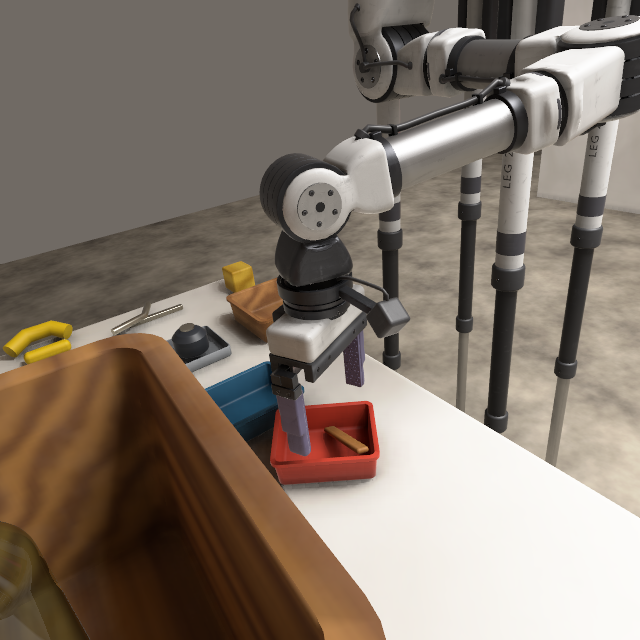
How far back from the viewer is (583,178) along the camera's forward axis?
38.81 inches

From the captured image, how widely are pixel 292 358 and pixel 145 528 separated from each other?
8.38 inches

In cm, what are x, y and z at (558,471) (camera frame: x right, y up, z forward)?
(23.9, -15.2, 49.8)

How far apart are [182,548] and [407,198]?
154.64 inches

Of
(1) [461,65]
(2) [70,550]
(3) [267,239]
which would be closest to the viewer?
(2) [70,550]

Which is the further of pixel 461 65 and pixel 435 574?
pixel 461 65

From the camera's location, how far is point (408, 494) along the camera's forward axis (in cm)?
49.0

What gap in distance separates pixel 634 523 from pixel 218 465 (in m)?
0.385

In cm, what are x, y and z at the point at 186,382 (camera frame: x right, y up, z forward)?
(-9.3, -4.3, 34.5)

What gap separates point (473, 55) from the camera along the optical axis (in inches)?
24.97

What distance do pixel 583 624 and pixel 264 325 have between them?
522mm

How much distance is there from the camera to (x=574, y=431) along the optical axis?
1.591 m

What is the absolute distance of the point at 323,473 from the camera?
506 mm

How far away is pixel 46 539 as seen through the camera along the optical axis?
1.361ft

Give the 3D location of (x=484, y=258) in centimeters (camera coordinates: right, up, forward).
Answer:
(94.9, 35.5, 286.3)

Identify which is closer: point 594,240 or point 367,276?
point 594,240

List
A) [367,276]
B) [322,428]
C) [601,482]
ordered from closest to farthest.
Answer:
1. [322,428]
2. [601,482]
3. [367,276]

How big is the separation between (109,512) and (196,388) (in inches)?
7.45

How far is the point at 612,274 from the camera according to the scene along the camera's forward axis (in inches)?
99.41

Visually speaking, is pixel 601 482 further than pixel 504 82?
Yes

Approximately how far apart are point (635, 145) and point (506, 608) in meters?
3.543

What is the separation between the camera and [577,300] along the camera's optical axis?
109.7 centimetres

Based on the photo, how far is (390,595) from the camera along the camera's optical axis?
0.403m
